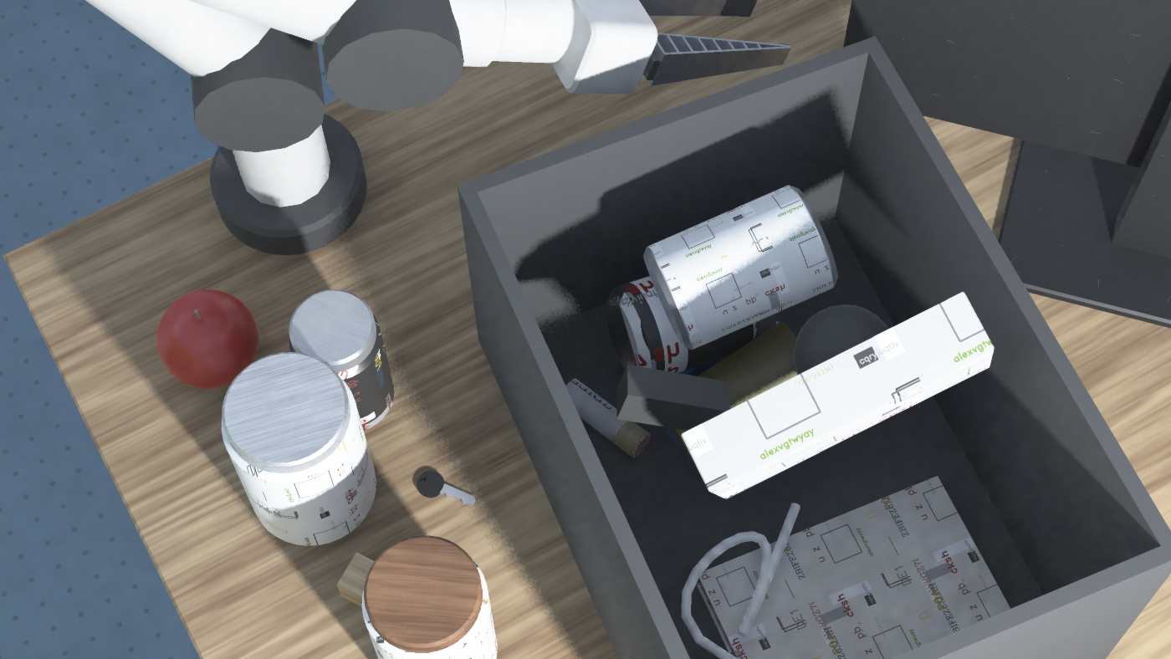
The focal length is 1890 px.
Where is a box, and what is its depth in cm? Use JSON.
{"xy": [841, 397], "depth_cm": 112.2}
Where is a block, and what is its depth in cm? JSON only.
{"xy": [669, 398], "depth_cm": 119.1}
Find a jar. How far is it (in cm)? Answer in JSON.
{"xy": [346, 348], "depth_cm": 128.4}
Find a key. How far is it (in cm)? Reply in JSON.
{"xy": [439, 487], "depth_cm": 135.6}
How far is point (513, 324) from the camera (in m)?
1.200
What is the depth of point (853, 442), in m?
1.368
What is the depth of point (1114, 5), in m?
1.240
